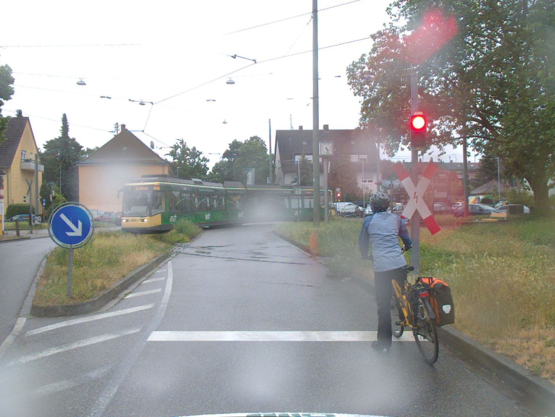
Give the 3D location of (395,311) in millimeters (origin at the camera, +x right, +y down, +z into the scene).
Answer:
(1283, 1062, 6122)

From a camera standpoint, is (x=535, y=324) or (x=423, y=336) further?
(x=535, y=324)

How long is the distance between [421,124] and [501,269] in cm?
2950

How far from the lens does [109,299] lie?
882 cm

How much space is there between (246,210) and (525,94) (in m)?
23.7

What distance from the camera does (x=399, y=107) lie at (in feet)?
114

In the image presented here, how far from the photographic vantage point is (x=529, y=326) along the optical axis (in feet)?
21.5

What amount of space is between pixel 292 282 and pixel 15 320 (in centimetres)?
528

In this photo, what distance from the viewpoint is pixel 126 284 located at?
10401 millimetres

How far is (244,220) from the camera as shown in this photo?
151ft

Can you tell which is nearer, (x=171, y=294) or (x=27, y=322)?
(x=27, y=322)

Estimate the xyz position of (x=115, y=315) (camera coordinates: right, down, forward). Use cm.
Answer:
(-231, 146, 794)

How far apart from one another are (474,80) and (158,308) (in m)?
27.6

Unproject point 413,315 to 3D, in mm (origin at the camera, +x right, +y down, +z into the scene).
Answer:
(1338, 994, 5540)

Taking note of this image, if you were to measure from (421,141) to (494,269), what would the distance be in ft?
103

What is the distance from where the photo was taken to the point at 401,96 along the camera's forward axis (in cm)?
3248

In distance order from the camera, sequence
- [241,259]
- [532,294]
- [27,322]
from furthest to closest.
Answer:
[241,259] > [27,322] > [532,294]

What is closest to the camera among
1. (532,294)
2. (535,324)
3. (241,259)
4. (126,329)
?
(535,324)

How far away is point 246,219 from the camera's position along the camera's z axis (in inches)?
1817

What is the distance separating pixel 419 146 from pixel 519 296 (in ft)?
120

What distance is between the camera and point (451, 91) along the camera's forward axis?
30.3 metres

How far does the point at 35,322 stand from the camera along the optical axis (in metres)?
8.17

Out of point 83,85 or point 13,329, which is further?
point 83,85
